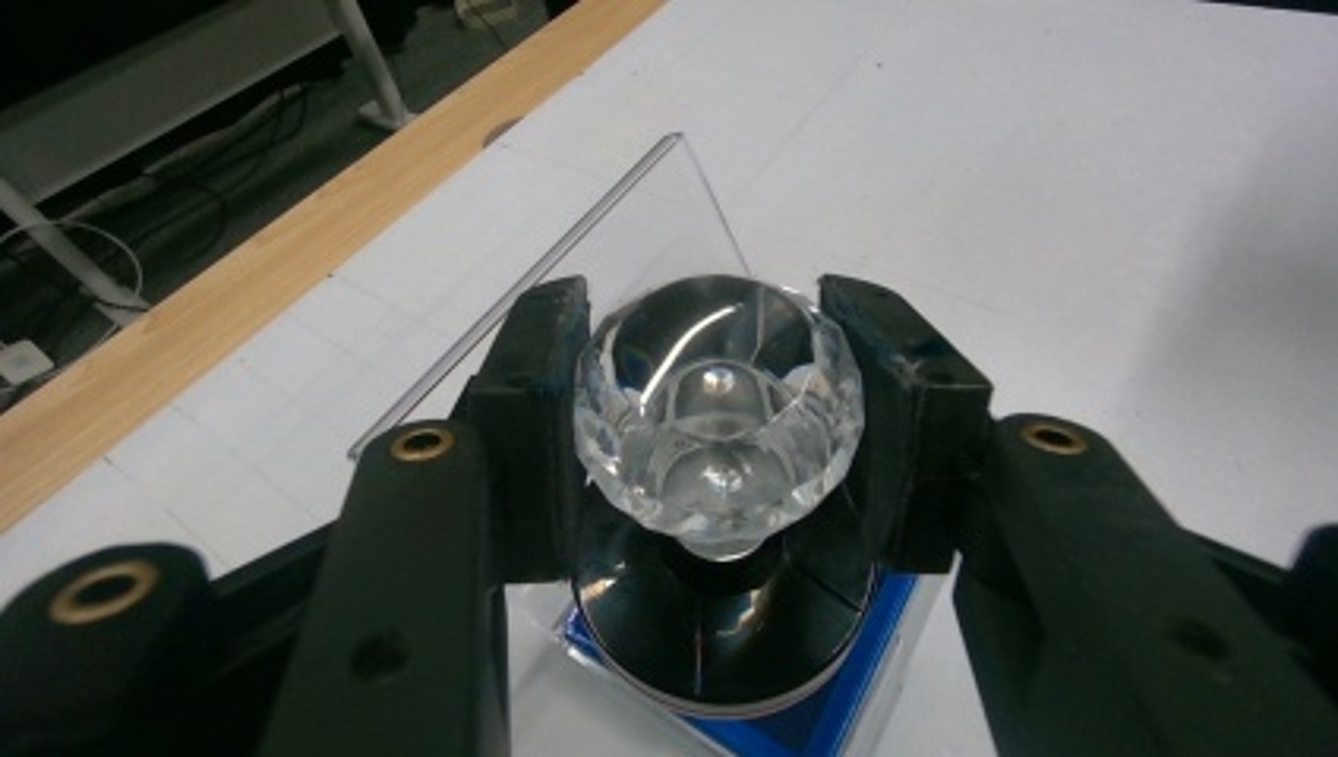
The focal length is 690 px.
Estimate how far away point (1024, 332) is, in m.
0.266
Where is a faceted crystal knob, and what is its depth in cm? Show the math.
Pixel: (717, 373)
Edge pixels: (645, 299), (794, 518)
Span in the image = sqrt((794 - 645)^2 + (518 - 299)^2) = 265 px
Real span ≈ 3.5 cm
Depth = focal length * real span / span in the image = 690 * 3.5 / 265 = 9.1 cm
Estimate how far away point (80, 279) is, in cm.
131.2
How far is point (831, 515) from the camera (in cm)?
10.8
